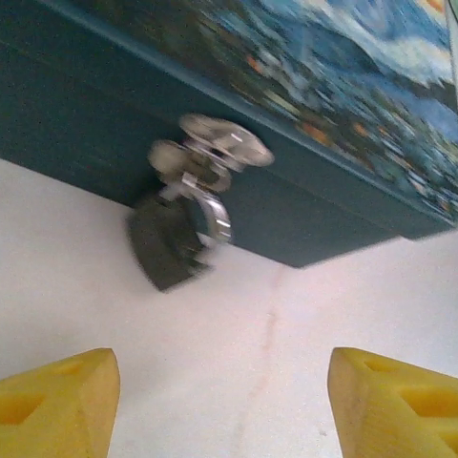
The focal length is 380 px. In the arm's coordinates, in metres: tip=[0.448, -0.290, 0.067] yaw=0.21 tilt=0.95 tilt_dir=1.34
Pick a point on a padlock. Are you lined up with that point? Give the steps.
Padlock: pixel (166, 243)
Where the gripper would land if lowered straight down: (155, 371)
Gap right in the image ≈ -0.008 m (measured parallel to the ground, though from here the point appears right of the landing spot)
Gap up in the image ≈ 0.039 m
Image right, in the arm's axes = (cos(yaw), sin(yaw)) = (cos(0.21), sin(0.21)) = (0.978, 0.208)
Image up, in the arm's axes = (-sin(yaw), cos(yaw)) = (-0.208, 0.978)
Move = gap right · image right + gap up · image up = -0.008 · (0.978, 0.208) + 0.039 · (-0.208, 0.978) = (-0.016, 0.036) m
New position = tip + move = (0.448, -0.290) + (-0.016, 0.036) = (0.432, -0.254) m
Distance to move = √((-0.016)² + 0.036²) = 0.039 m
Lined up (within 0.02 m)? 0.039 ≥ 0.02, so no
